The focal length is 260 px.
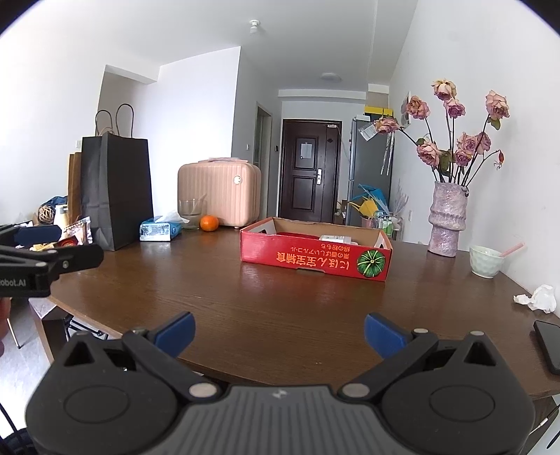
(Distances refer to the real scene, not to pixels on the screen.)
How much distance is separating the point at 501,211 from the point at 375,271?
587mm

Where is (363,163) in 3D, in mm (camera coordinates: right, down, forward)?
(1040, -1144, 3080)

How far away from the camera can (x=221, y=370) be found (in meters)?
0.25

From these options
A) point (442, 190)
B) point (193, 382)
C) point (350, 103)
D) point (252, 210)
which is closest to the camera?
point (193, 382)

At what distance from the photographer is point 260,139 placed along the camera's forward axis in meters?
4.13

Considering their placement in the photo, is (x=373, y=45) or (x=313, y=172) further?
(x=313, y=172)

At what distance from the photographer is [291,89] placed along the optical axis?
13.895 ft

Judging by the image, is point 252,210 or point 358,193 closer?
point 252,210

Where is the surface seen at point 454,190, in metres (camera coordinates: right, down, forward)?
(0.540, -0.195, 0.665)

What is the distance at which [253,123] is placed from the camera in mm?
3503

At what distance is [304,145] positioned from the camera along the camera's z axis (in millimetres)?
4789

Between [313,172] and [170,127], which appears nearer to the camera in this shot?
[170,127]

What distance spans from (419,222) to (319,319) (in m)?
1.69

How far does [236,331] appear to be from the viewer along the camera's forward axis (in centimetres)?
32.3

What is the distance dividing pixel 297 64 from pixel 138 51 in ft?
7.47

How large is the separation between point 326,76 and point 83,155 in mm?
4066

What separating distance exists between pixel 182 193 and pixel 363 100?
4.46m

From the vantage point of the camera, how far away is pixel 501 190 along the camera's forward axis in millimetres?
629

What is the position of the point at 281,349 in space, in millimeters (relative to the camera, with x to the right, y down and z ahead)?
(0, 114, 294)

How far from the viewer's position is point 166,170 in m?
3.21

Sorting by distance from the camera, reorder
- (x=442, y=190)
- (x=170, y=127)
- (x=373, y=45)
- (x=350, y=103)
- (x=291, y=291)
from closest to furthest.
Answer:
(x=291, y=291) → (x=442, y=190) → (x=373, y=45) → (x=170, y=127) → (x=350, y=103)

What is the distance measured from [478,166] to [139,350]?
1165 mm

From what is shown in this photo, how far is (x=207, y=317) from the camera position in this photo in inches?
13.69
